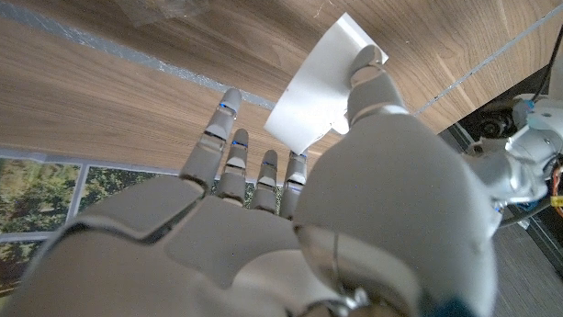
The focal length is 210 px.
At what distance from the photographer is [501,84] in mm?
582

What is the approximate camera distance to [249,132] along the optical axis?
474 millimetres

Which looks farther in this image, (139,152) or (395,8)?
(139,152)

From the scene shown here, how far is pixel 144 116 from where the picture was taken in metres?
0.37

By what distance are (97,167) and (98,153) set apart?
0.103 ft

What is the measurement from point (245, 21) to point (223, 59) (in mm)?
62

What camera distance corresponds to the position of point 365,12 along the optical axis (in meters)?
0.33

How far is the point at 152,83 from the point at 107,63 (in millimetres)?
55

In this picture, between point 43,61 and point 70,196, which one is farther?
point 70,196

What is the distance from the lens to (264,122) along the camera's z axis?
461 mm

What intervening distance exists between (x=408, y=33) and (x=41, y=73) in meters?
0.57

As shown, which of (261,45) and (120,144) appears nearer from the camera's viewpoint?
(261,45)

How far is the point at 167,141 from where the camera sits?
431mm

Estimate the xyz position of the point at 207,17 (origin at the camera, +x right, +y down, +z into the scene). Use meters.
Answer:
(-0.100, -0.173, 0.282)

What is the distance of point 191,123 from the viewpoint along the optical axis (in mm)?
411

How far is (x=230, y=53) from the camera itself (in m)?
0.33

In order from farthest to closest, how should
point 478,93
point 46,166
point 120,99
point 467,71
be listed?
point 478,93 > point 467,71 > point 46,166 > point 120,99

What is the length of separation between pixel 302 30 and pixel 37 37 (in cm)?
33.8

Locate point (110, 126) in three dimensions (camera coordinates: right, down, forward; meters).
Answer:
(-0.305, -0.052, 0.369)

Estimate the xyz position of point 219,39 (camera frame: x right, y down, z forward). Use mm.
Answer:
(-91, -160, 306)

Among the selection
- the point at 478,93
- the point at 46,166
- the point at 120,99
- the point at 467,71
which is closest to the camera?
the point at 120,99

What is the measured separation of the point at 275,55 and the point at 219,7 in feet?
0.34

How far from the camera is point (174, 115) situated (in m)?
0.39
